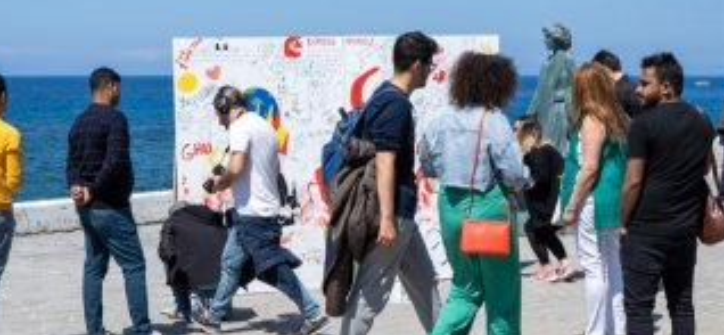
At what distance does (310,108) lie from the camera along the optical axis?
1121 cm

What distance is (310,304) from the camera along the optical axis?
9.60m

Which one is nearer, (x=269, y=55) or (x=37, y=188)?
(x=269, y=55)

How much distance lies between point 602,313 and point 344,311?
2.07 metres

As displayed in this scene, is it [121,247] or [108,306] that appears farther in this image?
[108,306]

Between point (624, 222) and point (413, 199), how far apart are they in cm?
112

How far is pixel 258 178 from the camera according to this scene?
372 inches

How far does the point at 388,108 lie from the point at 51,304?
490cm

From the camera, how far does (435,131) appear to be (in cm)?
740

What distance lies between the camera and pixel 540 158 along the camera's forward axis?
11.5 meters

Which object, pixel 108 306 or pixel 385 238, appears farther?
pixel 108 306

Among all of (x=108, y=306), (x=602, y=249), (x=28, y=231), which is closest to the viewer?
(x=602, y=249)

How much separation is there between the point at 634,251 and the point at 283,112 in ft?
15.1

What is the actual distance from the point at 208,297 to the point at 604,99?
3.28 meters

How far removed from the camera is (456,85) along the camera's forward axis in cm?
739

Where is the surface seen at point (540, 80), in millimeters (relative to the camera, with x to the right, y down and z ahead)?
(1583, -767, 12378)

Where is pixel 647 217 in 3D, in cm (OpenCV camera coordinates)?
(144, 25, 708)

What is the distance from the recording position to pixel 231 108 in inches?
381

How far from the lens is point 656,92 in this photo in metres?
7.39

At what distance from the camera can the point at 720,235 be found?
23.7 ft

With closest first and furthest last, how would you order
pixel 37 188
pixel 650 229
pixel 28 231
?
pixel 650 229
pixel 28 231
pixel 37 188

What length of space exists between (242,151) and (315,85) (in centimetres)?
199

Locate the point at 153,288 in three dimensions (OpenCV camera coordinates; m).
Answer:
(-1.78, 1.03, 11.93)
